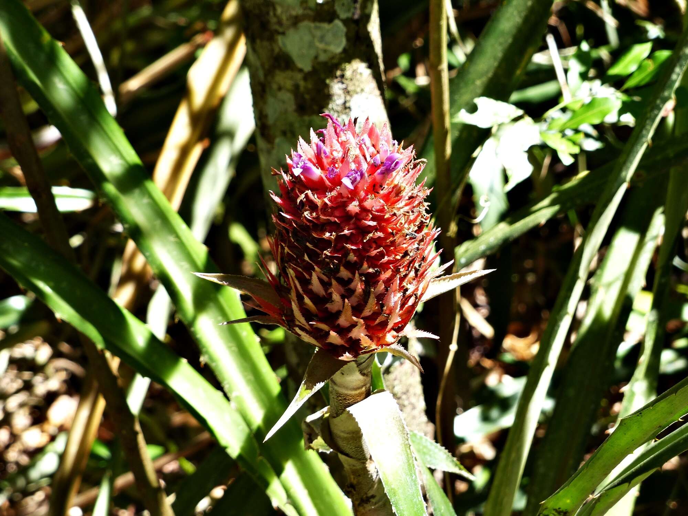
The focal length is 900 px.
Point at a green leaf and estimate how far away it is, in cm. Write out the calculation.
Location: (310, 384)
Endpoints: (265, 440), (332, 355)
Size in pixels = sqrt((332 - 265)^2 + (440 - 355)^2) = 108 px
Real size ≈ 5.0 cm
Depth = focal length * real size / size in pixels = 900 * 5.0 / 108 = 41.7 cm
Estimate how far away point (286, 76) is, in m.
0.560
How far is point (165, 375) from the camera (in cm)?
52.1
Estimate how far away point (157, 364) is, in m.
0.522
